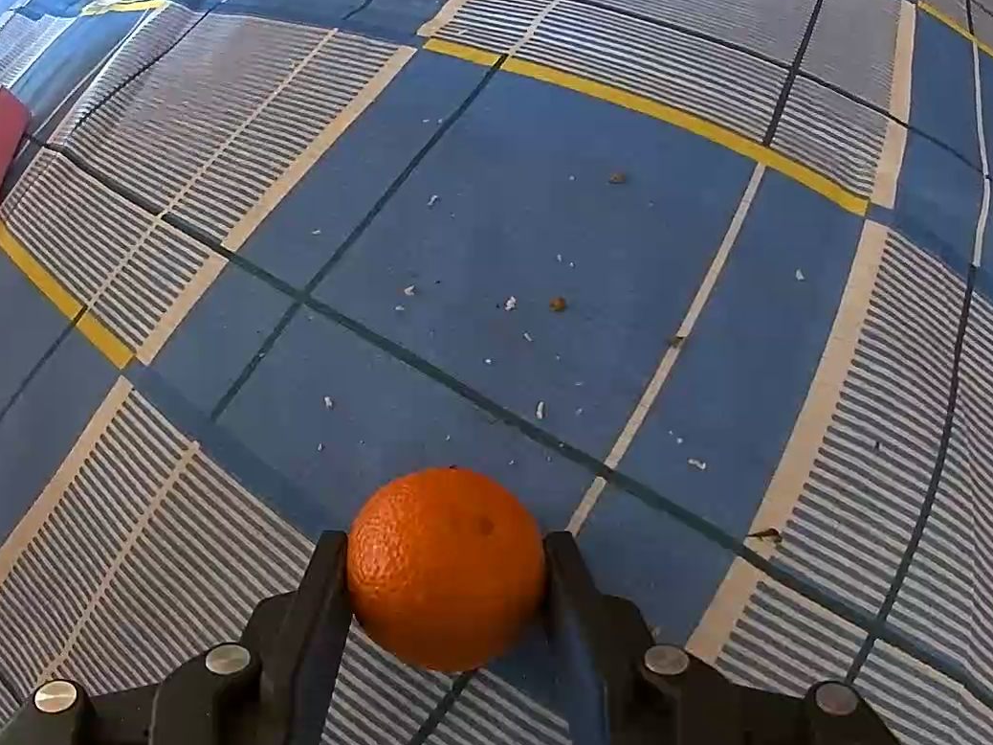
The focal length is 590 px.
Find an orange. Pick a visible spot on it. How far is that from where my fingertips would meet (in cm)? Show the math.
Where the fingertips would meet: at (450, 552), depth ≈ 12.9 cm
Orange: at (444, 561), depth ≈ 9.8 cm
Forward = object depth − fingertip depth = 9.8 − 12.9 = -3.1 cm
Right of the fingertips ≈ -0.1 cm
Down from the fingertips ≈ -0.7 cm
Distance = √(forward² + right² + down²) = √((-3.1)² + (-0.1)² + (-0.7)²) = 3.2 cm
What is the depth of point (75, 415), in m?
0.163
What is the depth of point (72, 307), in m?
0.181
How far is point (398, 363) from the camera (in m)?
0.149
